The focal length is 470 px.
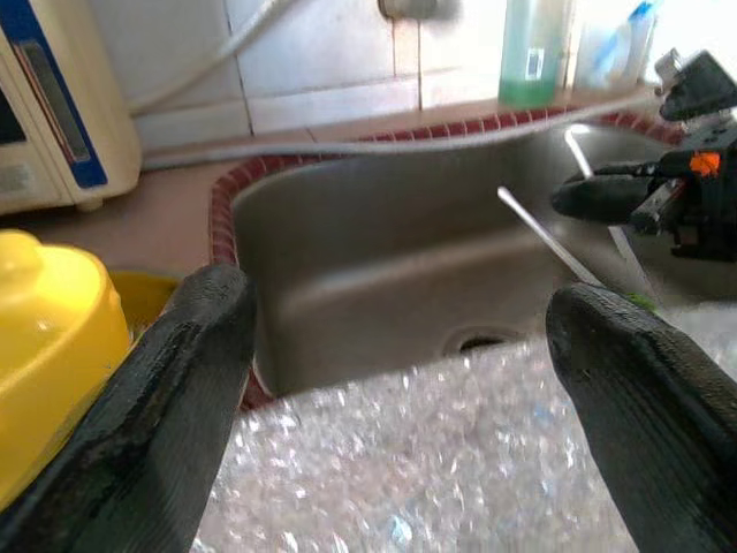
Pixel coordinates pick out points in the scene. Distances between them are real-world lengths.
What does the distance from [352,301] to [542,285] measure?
0.677 ft

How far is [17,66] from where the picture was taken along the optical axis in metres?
0.27

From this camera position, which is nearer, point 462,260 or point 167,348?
point 167,348

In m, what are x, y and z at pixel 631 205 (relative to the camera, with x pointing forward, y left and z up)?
(0.277, -0.158, 0.042)

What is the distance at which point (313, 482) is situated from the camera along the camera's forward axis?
118mm

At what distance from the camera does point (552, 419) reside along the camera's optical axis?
13.0 cm

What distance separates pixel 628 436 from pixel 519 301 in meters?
0.42

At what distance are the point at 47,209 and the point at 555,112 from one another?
0.48m

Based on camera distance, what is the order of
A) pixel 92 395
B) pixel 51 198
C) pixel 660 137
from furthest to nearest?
pixel 660 137
pixel 51 198
pixel 92 395

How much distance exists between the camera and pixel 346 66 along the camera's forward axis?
1.588ft

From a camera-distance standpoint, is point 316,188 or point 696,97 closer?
point 696,97

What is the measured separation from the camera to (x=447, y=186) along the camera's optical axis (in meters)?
0.48

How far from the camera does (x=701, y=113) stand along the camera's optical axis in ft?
0.88

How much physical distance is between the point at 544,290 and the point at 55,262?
17.27 inches

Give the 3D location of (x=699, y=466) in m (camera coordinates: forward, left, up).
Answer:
(0.059, -0.043, -0.025)

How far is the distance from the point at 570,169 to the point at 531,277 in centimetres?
12.3

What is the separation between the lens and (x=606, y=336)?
7.9 centimetres

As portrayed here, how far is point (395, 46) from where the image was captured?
19.32 inches

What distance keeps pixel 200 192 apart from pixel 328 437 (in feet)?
0.97

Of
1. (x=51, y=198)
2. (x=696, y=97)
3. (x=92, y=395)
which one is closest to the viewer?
(x=92, y=395)

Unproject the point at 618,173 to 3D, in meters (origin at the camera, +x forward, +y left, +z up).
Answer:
(0.290, -0.157, 0.064)

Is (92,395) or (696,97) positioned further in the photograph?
(696,97)

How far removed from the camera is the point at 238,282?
93 mm
